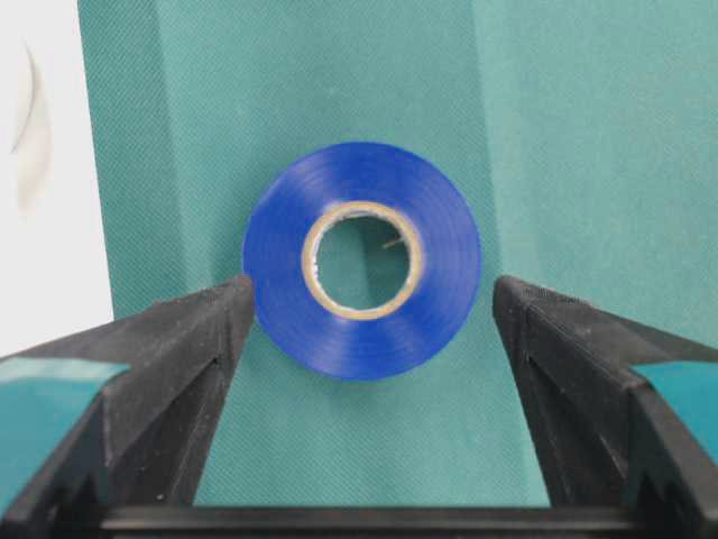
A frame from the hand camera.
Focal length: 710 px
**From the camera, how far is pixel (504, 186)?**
About 24.2 cm.

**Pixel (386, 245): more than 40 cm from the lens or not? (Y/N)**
N.

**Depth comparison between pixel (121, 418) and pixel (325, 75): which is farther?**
Pixel (325, 75).

